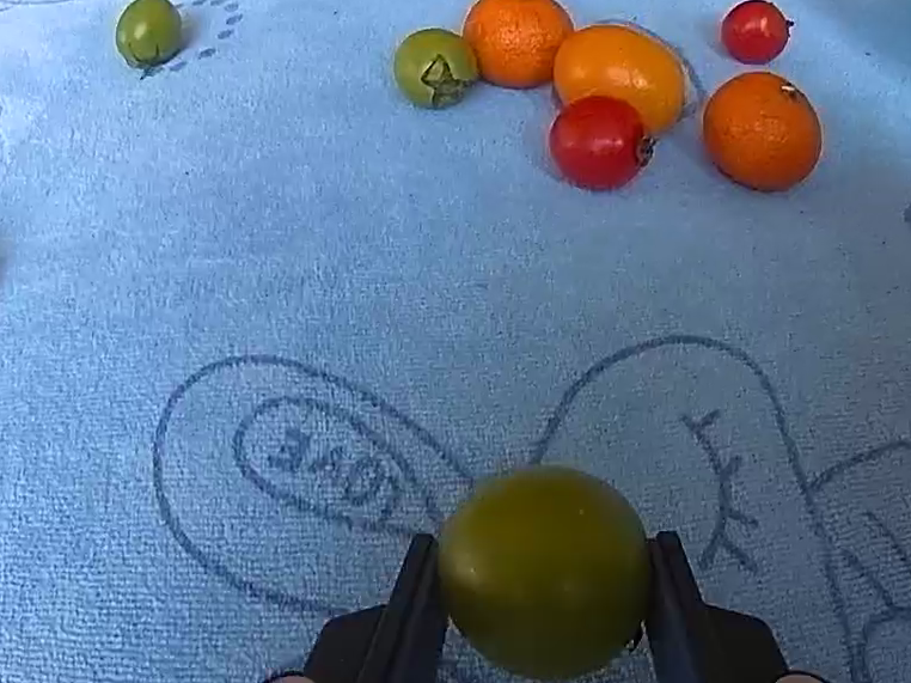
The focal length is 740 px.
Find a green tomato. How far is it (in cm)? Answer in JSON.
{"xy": [542, 556], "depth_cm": 10.4}
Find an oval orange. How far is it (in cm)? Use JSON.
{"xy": [628, 65], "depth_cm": 21.7}
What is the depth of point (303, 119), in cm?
23.2
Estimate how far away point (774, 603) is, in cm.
14.8
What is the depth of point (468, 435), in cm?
16.7
